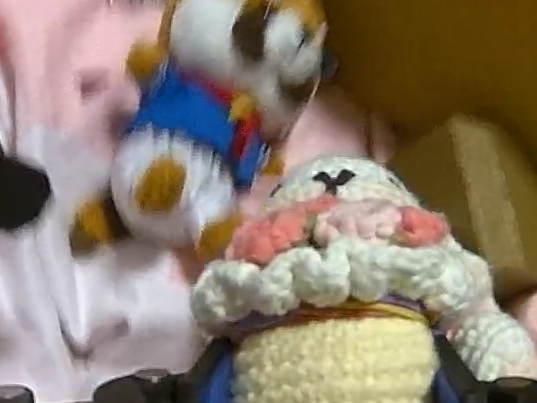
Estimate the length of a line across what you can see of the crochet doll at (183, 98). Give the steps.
Physical size: about 6.4 cm
Endpoints: (128, 67), (273, 150)
Size in the image = sqrt((273 - 128)^2 + (150 - 67)^2) = 167 px
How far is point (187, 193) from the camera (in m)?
0.224
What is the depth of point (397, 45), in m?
0.279
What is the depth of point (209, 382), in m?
0.109
